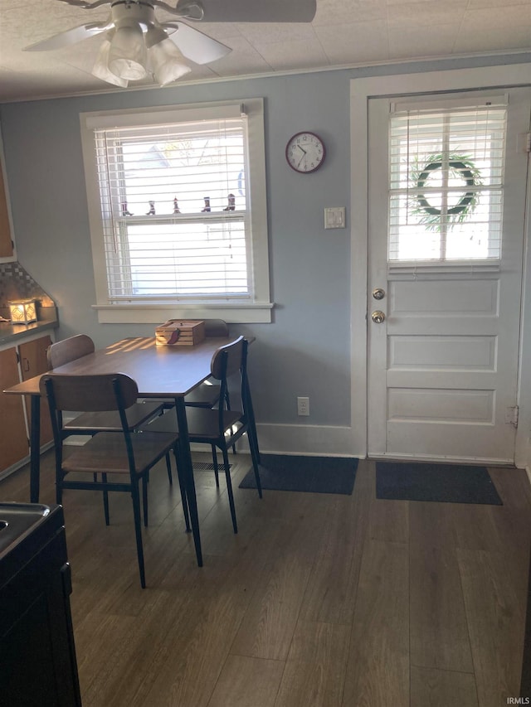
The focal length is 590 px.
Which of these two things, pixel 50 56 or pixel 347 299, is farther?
pixel 347 299

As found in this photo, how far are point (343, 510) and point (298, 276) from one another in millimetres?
1379

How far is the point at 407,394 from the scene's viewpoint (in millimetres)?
3529

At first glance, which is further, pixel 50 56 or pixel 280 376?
pixel 280 376

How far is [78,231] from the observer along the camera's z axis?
150 inches

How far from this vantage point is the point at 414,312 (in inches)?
135

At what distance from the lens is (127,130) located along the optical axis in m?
3.59

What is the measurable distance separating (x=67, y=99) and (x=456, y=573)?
339 centimetres

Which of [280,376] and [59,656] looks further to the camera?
[280,376]

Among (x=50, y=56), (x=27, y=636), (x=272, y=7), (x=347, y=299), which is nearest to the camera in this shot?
(x=27, y=636)

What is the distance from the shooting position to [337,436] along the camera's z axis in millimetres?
3658

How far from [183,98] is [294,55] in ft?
2.55

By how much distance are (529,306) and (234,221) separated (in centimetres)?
175

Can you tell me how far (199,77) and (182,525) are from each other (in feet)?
8.09

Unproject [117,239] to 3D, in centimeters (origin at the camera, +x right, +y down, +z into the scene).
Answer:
(-94, -72, 375)

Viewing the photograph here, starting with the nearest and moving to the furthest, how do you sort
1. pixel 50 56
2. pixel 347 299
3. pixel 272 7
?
pixel 272 7 < pixel 50 56 < pixel 347 299

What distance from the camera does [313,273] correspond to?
3498mm

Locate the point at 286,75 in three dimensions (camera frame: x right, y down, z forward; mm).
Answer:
(119, -1557, 3320)

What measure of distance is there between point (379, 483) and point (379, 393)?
1.85ft

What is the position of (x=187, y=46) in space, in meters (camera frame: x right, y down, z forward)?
(-0.27, -1.05, 2.02)

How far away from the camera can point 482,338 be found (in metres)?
3.37

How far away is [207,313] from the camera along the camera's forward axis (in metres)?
3.69

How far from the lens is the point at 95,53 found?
2.87m
